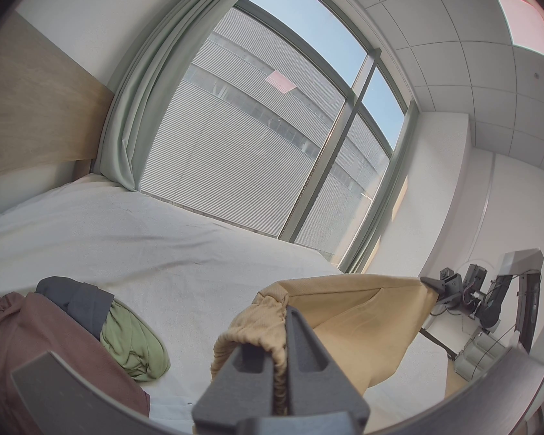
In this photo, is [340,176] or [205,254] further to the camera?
[340,176]

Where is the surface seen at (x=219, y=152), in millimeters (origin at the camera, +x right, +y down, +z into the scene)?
(-378, -467, 1142)

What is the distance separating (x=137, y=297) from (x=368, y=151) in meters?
2.282

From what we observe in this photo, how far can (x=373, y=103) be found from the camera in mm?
1586

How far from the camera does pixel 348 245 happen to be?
2.057 meters

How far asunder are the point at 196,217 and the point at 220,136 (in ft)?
1.960

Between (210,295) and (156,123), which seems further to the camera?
(156,123)

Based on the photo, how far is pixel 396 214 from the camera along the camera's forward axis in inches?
70.58

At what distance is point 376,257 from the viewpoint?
6.092ft

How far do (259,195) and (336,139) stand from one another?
2.963ft

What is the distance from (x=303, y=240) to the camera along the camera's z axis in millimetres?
1656

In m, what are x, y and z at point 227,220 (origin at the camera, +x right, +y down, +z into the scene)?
(-0.358, 0.020, 1.327)

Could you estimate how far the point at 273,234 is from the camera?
1602 mm

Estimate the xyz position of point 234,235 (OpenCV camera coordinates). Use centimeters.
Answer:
(-23.2, 11.0, 102.6)

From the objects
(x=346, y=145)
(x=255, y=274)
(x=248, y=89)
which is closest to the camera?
(x=255, y=274)

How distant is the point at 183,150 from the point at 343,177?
58.85 inches

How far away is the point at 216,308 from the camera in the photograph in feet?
1.291

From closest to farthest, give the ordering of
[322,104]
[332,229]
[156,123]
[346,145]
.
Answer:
1. [156,123]
2. [322,104]
3. [346,145]
4. [332,229]

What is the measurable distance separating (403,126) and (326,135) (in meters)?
1.407

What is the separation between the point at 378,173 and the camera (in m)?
1.955

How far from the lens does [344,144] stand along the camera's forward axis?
1.536m

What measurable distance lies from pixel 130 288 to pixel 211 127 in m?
1.101
